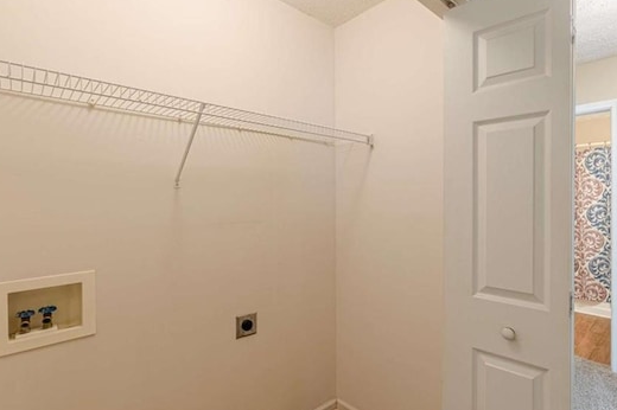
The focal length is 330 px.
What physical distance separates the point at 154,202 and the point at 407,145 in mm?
1250

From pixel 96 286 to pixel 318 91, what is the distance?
153 centimetres

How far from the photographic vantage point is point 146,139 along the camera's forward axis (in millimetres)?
1431

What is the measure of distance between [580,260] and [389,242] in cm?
306

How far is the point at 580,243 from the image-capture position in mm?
3408

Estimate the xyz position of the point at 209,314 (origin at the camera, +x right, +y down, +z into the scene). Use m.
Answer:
(-0.46, 0.52, 1.60)

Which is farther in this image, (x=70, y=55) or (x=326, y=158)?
(x=326, y=158)

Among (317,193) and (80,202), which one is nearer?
(80,202)

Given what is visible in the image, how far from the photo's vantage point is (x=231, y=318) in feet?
5.48

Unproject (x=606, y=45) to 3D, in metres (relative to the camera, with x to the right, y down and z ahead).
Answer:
(1.95, -1.04, 2.06)

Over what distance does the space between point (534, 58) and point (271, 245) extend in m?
1.40

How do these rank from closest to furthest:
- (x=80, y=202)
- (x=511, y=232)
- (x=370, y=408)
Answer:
(x=511, y=232) → (x=80, y=202) → (x=370, y=408)

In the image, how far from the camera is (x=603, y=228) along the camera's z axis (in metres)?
3.14

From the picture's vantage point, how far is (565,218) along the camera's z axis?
0.97 metres

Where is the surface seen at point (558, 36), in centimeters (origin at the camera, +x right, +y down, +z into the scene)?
(77, -52, 98)

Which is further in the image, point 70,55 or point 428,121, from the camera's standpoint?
point 428,121

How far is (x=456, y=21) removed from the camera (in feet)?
3.95

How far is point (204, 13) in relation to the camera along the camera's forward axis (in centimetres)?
160

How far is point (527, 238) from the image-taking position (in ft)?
3.42

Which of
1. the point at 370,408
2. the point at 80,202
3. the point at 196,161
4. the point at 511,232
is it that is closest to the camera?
the point at 511,232

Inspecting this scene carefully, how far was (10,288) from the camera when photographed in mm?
1146

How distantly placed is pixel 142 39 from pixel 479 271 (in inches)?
63.9

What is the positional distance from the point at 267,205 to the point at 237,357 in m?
0.79
